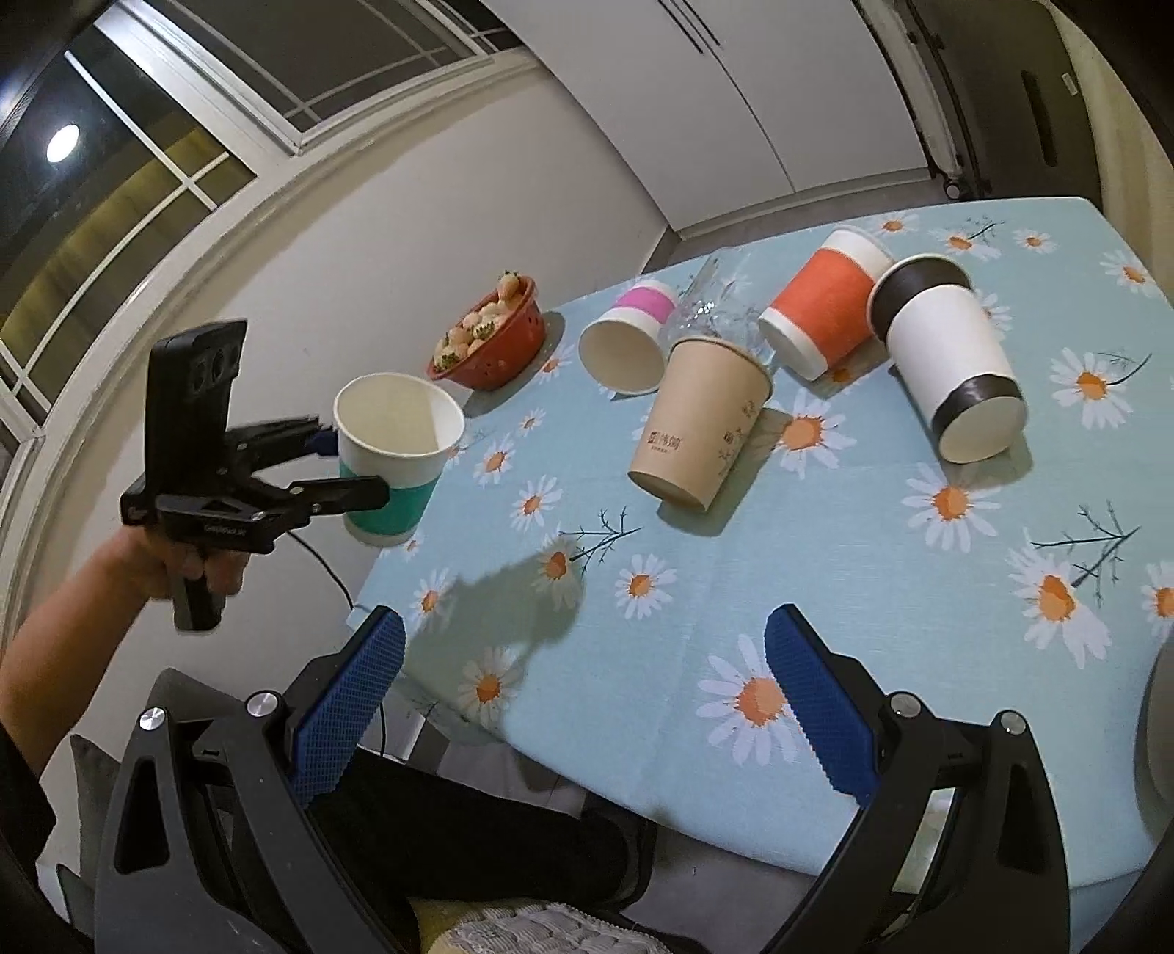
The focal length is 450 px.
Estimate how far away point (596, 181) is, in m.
1.237
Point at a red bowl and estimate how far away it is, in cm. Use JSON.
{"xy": [511, 349], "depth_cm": 51.8}
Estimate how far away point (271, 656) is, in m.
0.612
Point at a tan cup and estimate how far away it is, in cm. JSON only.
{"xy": [715, 389], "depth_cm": 23.5}
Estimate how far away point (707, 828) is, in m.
0.154
